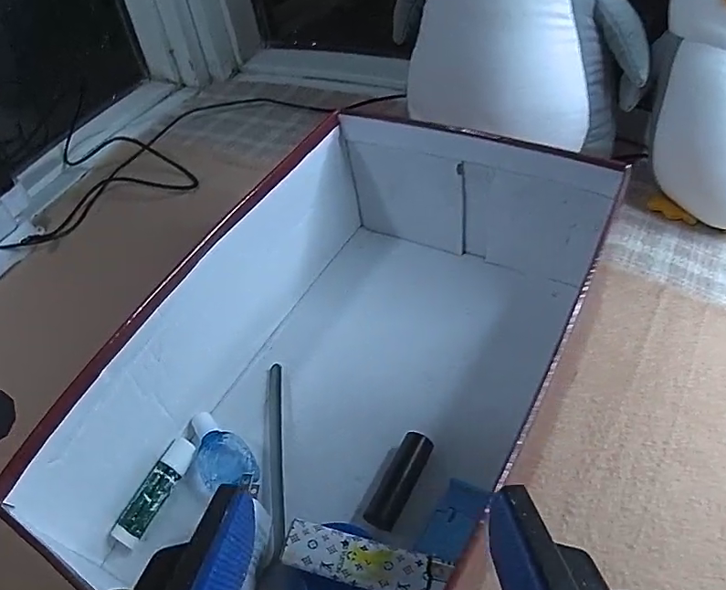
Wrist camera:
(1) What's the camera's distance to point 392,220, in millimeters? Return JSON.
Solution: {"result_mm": 408}
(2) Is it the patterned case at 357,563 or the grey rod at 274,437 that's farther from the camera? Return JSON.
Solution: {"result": "grey rod"}
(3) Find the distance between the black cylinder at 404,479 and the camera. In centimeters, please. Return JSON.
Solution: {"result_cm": 27}
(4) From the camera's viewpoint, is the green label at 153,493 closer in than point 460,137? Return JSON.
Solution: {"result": true}
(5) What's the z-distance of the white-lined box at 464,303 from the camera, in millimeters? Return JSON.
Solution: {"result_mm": 363}
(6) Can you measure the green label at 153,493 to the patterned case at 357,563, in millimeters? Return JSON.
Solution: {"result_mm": 125}
